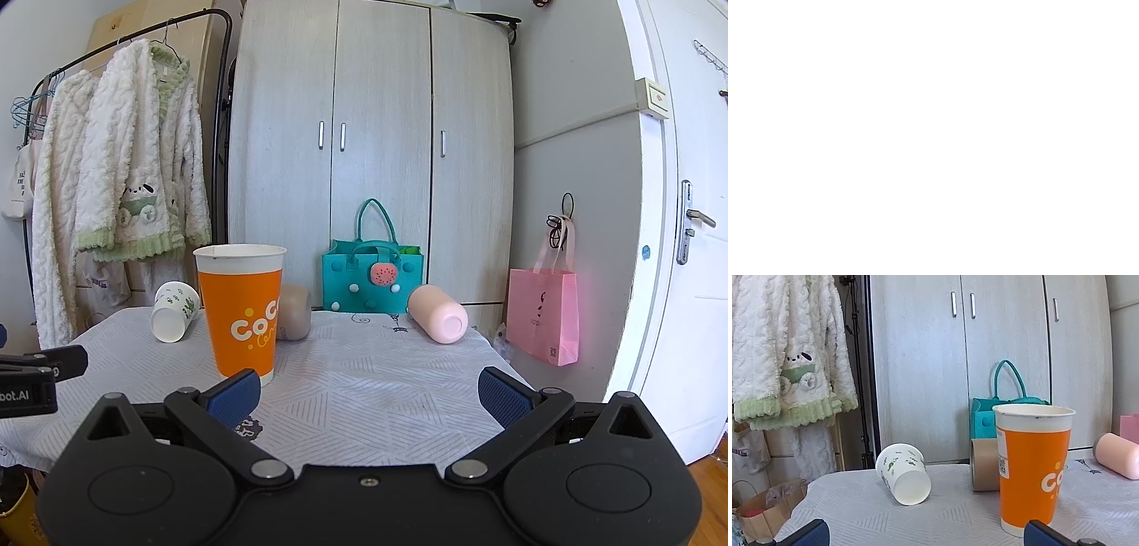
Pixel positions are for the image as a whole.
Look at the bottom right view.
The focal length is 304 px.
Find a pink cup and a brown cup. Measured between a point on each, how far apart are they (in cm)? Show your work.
Pink cup: pixel (1122, 457), depth ≈ 42.9 cm
Brown cup: pixel (984, 465), depth ≈ 40.5 cm
Difference across the image ≈ 25.3 cm
Depth difference = 42.9 − 40.5 = 2.4 cm
Distance = √(difference across the image² + depth difference²) = √(25.3² + 2.4²) = 25.4 cm
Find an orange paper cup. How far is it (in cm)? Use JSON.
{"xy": [1033, 465], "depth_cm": 28.0}
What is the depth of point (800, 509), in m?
0.39
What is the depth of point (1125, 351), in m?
1.07
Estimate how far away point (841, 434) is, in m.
1.25
